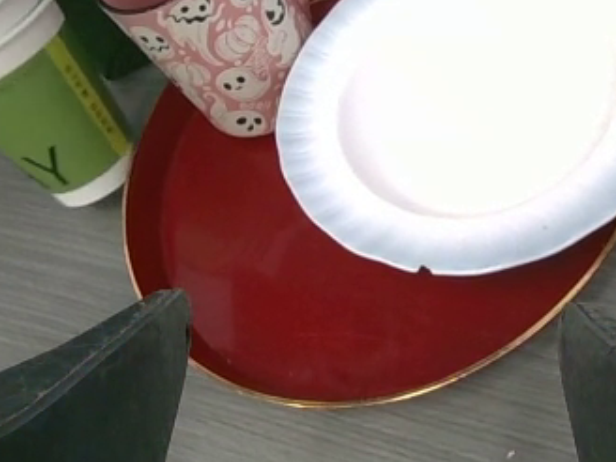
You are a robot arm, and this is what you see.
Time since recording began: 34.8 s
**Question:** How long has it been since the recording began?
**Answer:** 34.8 seconds

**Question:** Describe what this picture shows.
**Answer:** A gripper's dark fingers reach toward a round red tray with a gold rim, which holds a white paper plate and a pink ghost-patterned cup, with a green and white cup beside it on a grey wood-grain surface.

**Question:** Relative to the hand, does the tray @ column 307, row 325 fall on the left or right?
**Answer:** left

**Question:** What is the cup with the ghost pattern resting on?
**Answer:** The red tray

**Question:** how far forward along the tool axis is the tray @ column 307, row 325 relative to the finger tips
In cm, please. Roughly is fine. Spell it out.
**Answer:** twelve centimetres

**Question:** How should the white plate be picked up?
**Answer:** Grip it gently by its rim so that it doesn't bend.

